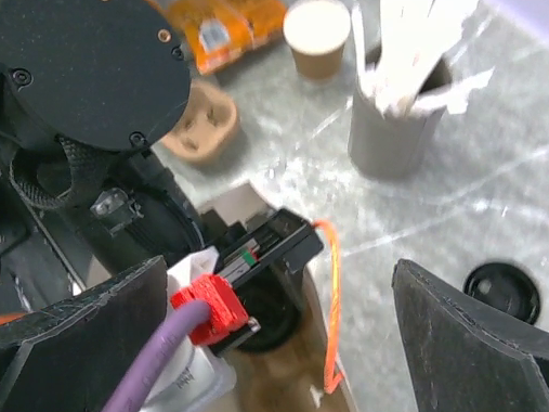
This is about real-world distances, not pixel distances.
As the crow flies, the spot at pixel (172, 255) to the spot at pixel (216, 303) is 84 millimeters.
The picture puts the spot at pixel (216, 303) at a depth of 138 millimeters.
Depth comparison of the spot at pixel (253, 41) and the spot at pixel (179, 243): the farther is the spot at pixel (253, 41).
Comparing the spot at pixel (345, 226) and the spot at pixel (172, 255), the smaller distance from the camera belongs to the spot at pixel (172, 255).
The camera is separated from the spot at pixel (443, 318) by 95 millimeters.
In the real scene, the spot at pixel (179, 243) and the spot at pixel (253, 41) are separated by 490 millimeters, point to point.
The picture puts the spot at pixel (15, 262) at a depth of 594 millimeters.
